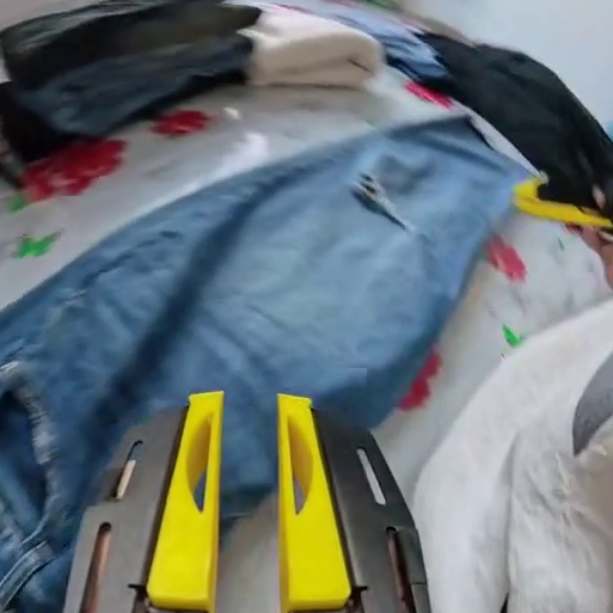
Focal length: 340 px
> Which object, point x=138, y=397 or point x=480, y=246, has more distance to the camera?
point x=480, y=246
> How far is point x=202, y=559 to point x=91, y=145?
18.1 inches
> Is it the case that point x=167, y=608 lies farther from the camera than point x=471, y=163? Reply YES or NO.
NO
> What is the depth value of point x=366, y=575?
2.2 inches
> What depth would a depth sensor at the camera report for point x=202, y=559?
2.1 inches
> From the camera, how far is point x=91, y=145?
13.7 inches
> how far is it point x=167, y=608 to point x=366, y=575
1.7 inches
